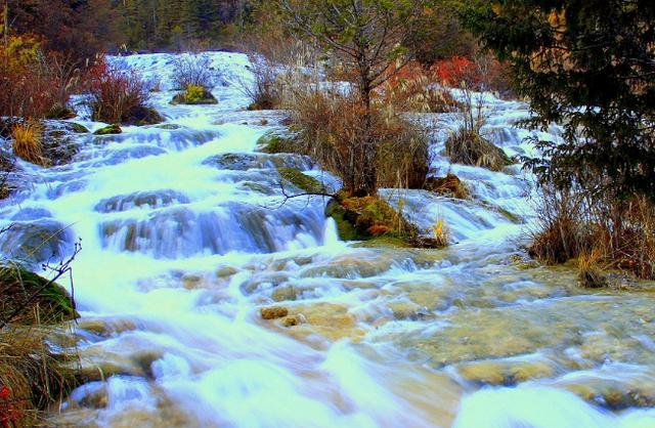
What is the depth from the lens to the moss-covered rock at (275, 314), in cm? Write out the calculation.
Edges: (260, 314), (288, 310)
Actual span parallel to the image plane ≈ 22.3 cm
Span in the image = √((288 − 260)² + (314 − 310)²) = 28 px
Focal length ≈ 580 px
Depth = focal length × actual span / span in the image = 580 × 22.3 / 28 = 461.9 cm
